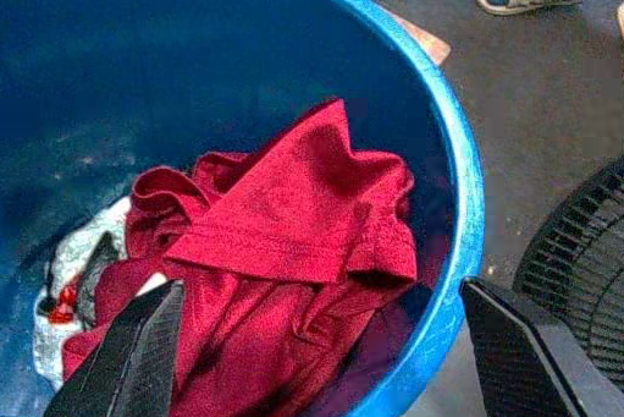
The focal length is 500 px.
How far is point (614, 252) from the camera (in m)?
0.290
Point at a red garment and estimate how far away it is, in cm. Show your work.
Position in the image: (282, 273)
Endpoints: (138, 178), (338, 370)
Span in the image = sqrt((338 - 138)^2 + (370 - 178)^2) = 277 px
Actual span: about 15.5 cm
Depth = focal length * actual span / span in the image = 500 * 15.5 / 277 = 28.0 cm
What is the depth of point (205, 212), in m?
0.271
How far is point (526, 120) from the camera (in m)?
0.962
